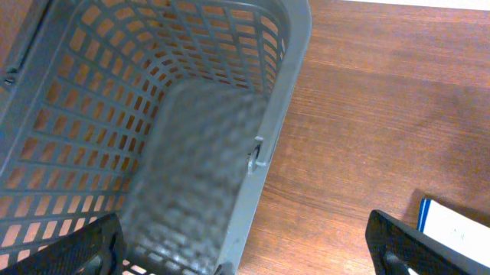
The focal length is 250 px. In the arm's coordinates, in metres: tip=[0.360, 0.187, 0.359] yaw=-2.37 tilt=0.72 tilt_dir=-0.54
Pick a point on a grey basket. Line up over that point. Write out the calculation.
Grey basket: at (148, 81)
Going straight down, the gripper lands at: (287, 203)
Gap right in the image ≈ -0.240 m
Gap up in the image ≈ 0.214 m
Image right, in the arm's axes = (cos(yaw), sin(yaw)) = (cos(-2.37), sin(-2.37)) = (-0.717, -0.697)
Image up, in the arm's axes = (-sin(yaw), cos(yaw)) = (0.697, -0.717)
Move = gap right · image right + gap up · image up = -0.240 · (-0.717, -0.697) + 0.214 · (0.697, -0.717) = (0.321, 0.014) m
Goal = tip + move = (0.360, 0.187) + (0.321, 0.014) = (0.681, 0.201) m
Length of the move = √(0.321² + 0.014²) = 0.321 m
Lined up before moving (within 0.02 m)? 0.321 ≥ 0.02, so no
